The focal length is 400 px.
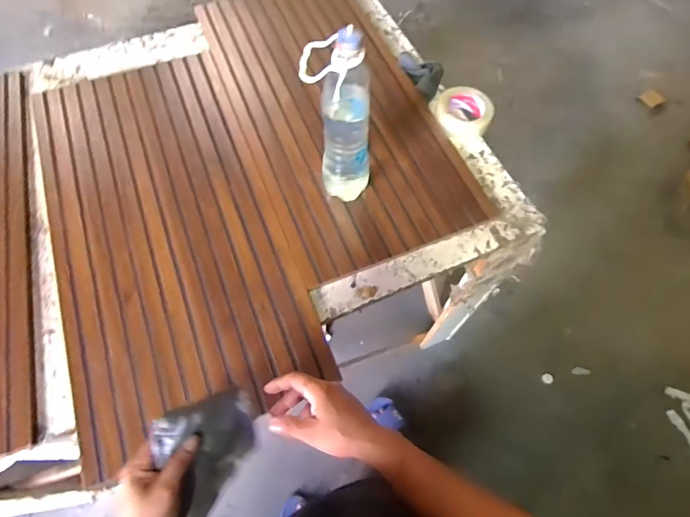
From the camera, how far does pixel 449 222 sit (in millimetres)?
714

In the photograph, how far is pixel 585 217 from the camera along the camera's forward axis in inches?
70.57

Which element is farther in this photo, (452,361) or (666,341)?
(666,341)

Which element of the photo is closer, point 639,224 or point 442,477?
point 442,477

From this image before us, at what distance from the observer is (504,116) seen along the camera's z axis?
2057mm

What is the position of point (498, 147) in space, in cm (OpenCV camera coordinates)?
(78.8, -57.0, 206.3)

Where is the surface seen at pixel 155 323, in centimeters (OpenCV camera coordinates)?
(-29.7, 10.3, 63.3)

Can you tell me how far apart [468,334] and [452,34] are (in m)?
1.545

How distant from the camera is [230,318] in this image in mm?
641

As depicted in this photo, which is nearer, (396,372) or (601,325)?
(396,372)

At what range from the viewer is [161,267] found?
0.662 meters

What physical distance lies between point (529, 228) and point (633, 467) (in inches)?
48.01

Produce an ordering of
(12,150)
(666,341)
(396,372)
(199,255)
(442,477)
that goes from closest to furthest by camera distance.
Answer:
(442,477) → (199,255) → (12,150) → (396,372) → (666,341)

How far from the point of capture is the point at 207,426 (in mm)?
428

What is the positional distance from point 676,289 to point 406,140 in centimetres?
160.2

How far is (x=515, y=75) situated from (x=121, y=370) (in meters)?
2.134

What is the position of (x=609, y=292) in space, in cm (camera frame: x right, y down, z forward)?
(111.1, 14.4, 169.0)

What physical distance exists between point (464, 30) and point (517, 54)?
0.286 m

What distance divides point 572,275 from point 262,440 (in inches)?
56.05

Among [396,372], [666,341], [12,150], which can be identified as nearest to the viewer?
[12,150]

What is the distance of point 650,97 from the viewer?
6.477ft

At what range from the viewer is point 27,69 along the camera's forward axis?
849 millimetres

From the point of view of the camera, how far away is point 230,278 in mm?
666
